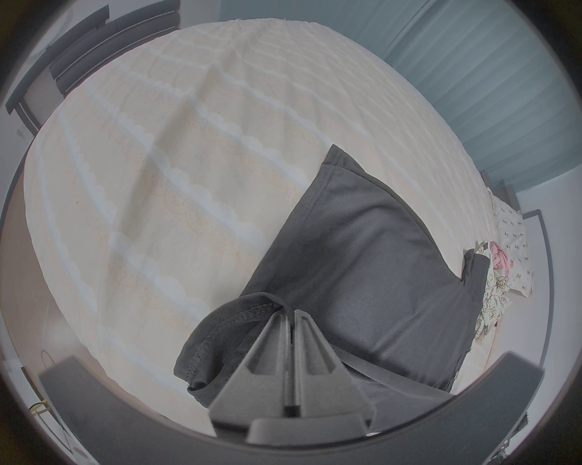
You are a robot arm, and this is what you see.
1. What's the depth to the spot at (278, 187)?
Roughly 148 mm
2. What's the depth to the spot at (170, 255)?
Roughly 109 mm
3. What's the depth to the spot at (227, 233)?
Roughly 127 mm
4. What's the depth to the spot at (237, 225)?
Roughly 131 mm
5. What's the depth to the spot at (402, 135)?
Roughly 254 mm
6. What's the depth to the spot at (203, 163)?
Roughly 131 mm
